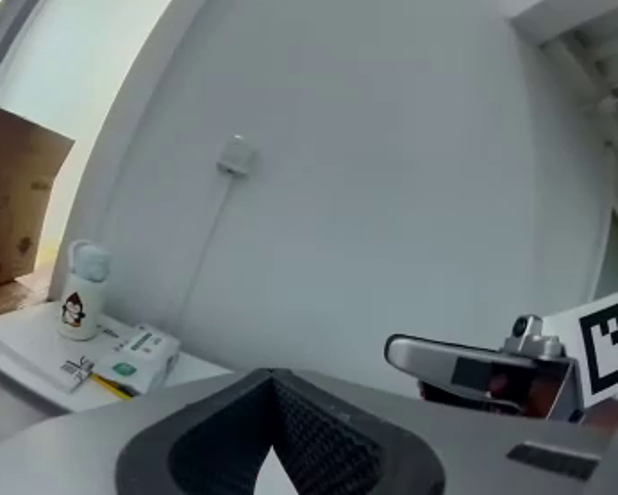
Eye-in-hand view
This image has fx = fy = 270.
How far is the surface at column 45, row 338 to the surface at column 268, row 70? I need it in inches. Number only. 32.4
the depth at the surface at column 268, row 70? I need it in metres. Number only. 0.653
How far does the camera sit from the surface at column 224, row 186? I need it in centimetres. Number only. 65.9
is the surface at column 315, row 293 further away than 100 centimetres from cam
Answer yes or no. No
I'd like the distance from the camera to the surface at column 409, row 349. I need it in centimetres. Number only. 19.3
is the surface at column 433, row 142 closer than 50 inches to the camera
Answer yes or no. Yes
